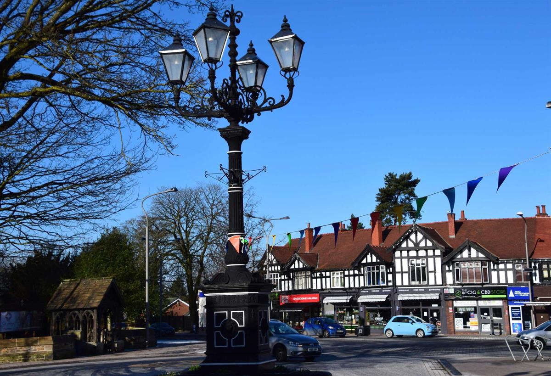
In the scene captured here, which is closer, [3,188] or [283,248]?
[3,188]

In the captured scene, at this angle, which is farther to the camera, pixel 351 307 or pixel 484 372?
pixel 351 307

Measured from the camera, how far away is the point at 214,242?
51.6 metres

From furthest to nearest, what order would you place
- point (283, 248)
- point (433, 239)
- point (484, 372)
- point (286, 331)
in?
point (283, 248) → point (433, 239) → point (286, 331) → point (484, 372)

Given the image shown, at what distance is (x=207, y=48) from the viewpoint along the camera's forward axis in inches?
357

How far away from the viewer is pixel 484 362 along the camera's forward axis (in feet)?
60.0

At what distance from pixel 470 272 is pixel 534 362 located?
30.0m

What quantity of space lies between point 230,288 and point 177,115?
2618mm

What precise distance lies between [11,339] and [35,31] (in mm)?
21760

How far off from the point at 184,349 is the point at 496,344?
1602 cm

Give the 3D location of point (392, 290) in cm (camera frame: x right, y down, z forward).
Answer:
(1009, 888, 5112)

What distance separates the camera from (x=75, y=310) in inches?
1144

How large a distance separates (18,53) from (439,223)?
4957 cm

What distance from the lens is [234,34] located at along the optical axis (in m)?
9.47

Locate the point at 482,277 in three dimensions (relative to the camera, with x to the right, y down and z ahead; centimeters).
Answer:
(1632, 706, 4669)

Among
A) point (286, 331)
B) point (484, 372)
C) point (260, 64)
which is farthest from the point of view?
point (286, 331)

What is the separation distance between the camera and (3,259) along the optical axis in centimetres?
905

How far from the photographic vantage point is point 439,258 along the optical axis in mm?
49125

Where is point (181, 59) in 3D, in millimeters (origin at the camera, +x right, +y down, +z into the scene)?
(-1383, -1894, 8719)

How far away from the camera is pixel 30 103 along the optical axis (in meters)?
8.34

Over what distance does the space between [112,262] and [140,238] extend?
20.6 feet

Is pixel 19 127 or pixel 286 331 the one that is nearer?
pixel 19 127

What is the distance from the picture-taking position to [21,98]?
8.27m
